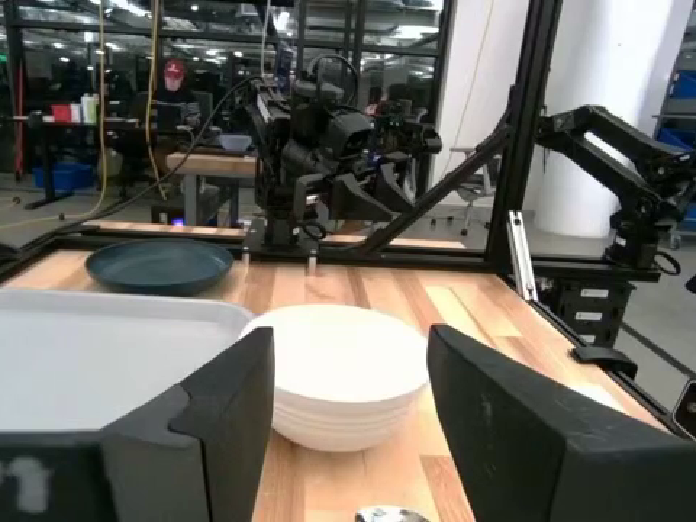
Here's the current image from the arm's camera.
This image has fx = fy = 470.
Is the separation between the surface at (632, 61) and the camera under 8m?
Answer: Yes.
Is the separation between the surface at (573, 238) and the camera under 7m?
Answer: Yes.
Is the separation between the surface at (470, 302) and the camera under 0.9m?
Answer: Yes.
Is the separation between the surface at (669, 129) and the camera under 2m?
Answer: No.
